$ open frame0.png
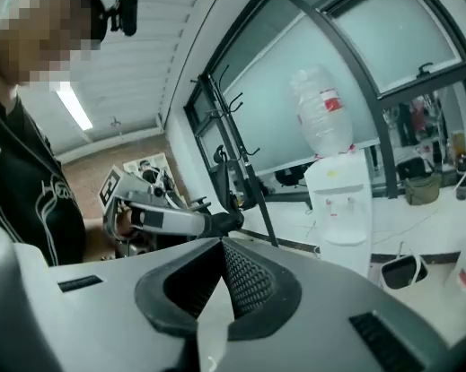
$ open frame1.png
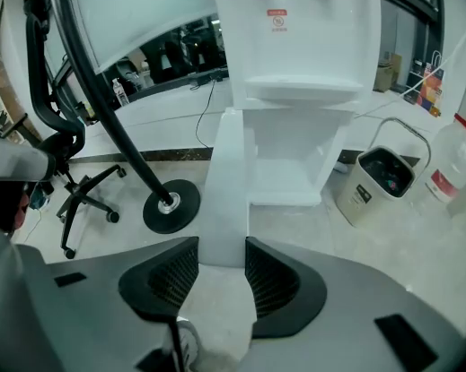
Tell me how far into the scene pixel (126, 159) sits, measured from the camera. Roughly 0.36 m.
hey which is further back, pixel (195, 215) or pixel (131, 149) Pixel (195, 215).
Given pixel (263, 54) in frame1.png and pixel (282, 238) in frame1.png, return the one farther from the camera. Pixel (282, 238) in frame1.png is the more distant one.
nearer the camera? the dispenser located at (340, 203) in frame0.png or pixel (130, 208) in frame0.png Closer: pixel (130, 208) in frame0.png
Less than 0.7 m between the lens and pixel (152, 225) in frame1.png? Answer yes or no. yes
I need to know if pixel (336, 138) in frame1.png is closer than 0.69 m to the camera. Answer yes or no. yes
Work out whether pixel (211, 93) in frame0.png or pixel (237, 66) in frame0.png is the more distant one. It would be pixel (211, 93) in frame0.png.
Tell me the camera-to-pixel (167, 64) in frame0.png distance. Close to 1.58 m.
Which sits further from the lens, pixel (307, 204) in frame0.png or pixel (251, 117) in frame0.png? The farther one is pixel (251, 117) in frame0.png.
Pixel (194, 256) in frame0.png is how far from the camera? Pixel (194, 256) in frame0.png sits about 0.08 m away.
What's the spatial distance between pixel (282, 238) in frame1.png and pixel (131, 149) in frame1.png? Estimated: 0.60 m.
